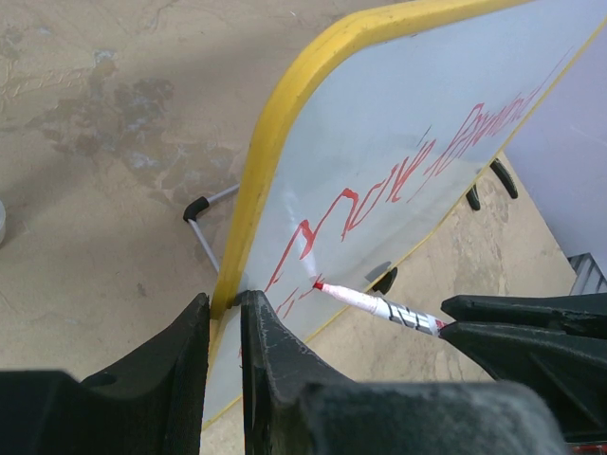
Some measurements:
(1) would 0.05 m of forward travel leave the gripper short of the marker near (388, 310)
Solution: No.
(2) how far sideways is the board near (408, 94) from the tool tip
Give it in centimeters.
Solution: Right 5.8 cm.
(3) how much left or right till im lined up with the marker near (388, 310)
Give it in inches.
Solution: Right 3.1 in.
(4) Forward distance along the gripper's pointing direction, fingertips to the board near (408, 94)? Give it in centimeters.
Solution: 4.0 cm.
